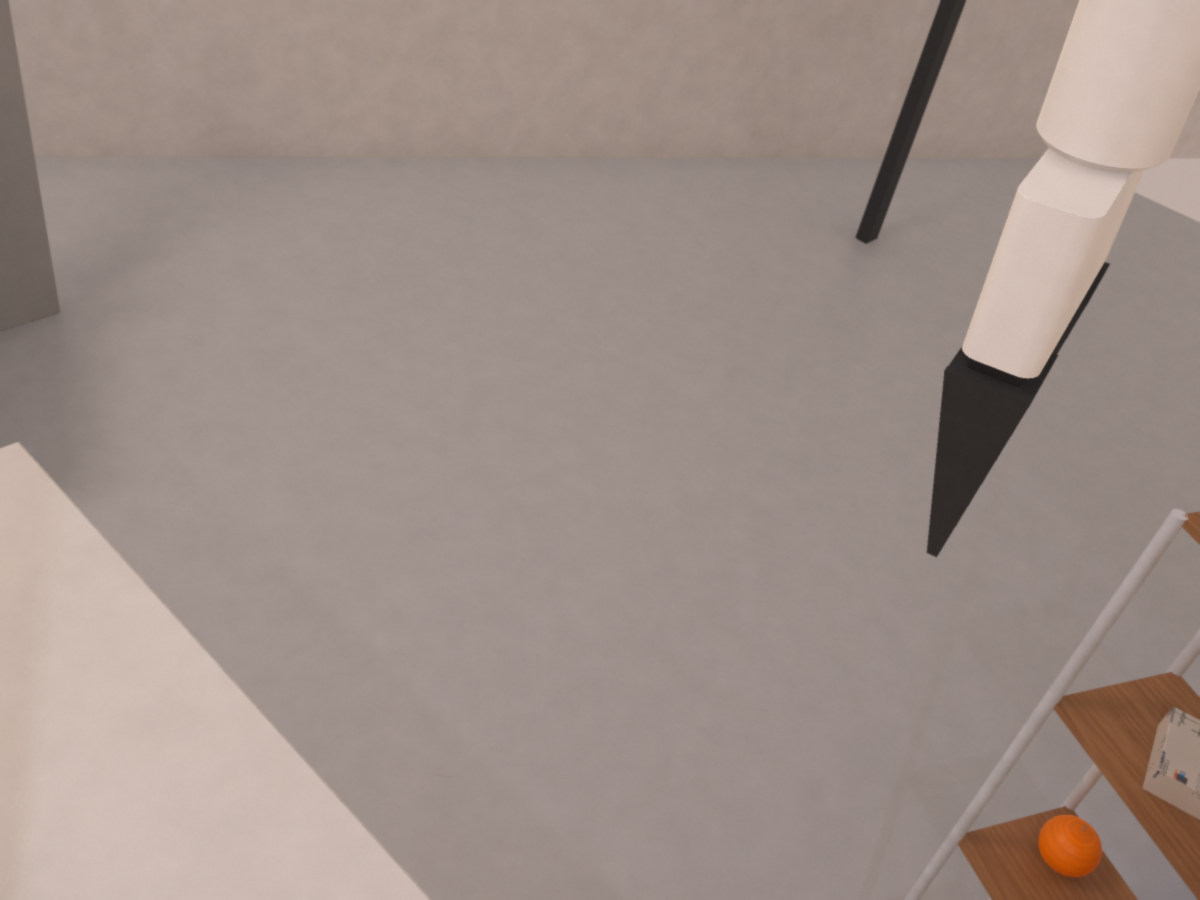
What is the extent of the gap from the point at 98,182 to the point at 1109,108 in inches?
113.63

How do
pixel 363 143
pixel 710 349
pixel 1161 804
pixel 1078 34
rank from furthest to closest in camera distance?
pixel 363 143 > pixel 710 349 > pixel 1161 804 > pixel 1078 34

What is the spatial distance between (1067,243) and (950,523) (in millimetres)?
137

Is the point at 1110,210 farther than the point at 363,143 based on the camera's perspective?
No

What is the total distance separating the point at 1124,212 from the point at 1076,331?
2.901m

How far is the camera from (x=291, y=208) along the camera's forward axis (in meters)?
2.847

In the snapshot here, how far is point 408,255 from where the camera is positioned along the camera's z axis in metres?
2.771

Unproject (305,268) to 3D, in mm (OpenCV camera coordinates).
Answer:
(-704, -434, 2648)

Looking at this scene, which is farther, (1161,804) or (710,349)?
(710,349)

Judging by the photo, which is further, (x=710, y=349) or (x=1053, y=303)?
(x=710, y=349)

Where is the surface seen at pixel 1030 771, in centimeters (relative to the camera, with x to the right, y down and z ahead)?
(72.5, 54.2, 186.6)

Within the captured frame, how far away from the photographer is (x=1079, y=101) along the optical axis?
33.7 cm

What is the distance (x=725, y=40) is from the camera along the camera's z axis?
128.68 inches

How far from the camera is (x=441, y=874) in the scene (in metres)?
1.550

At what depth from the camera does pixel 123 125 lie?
2851 millimetres

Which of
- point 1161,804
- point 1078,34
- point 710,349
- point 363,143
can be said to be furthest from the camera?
point 363,143

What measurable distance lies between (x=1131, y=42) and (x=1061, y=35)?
383.5 cm

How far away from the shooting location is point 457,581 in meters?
1.971

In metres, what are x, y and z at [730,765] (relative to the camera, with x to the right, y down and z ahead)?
(0.209, 0.505, 1.772)

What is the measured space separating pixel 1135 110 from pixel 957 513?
0.159 metres

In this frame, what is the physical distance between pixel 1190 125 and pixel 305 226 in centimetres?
331.6

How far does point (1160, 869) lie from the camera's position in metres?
1.761

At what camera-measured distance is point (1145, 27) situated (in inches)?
12.42
